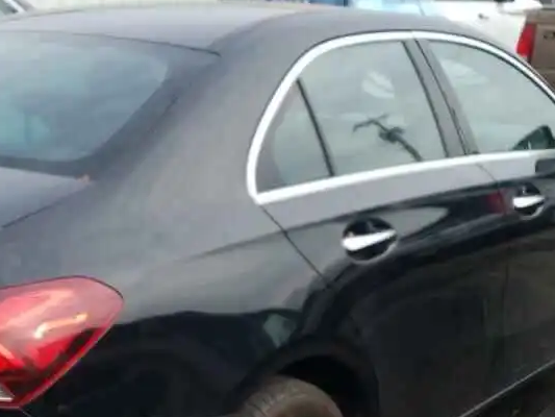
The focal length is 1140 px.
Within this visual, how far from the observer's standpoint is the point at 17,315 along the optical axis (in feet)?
7.23

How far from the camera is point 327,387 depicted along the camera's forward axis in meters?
3.09

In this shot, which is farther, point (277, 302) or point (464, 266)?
point (464, 266)

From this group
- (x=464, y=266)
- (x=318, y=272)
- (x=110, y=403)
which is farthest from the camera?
(x=464, y=266)

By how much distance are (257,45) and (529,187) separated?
1.33m

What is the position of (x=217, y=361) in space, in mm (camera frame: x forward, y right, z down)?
(2545, -134, 341)

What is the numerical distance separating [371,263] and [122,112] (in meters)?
0.78

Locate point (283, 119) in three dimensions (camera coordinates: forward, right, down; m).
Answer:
(3.05, 0.01, -0.23)

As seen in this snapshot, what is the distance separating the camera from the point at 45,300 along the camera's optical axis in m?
2.25

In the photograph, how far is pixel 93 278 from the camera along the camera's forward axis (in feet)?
7.67

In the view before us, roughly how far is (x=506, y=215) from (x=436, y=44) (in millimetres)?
604

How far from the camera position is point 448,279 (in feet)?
11.4

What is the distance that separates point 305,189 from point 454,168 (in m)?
0.82

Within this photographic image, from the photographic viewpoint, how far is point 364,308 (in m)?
3.05

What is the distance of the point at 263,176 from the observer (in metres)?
2.89

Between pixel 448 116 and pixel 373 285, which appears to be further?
pixel 448 116

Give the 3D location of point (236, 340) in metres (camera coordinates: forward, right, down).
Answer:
(2.60, -0.09, 0.30)

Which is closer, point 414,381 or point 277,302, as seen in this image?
point 277,302

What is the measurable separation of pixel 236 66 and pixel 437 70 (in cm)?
104

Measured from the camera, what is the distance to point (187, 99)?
2.84 meters

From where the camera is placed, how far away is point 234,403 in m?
2.60

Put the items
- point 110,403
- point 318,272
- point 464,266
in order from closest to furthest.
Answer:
point 110,403 → point 318,272 → point 464,266

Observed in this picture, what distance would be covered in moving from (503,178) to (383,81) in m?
0.59
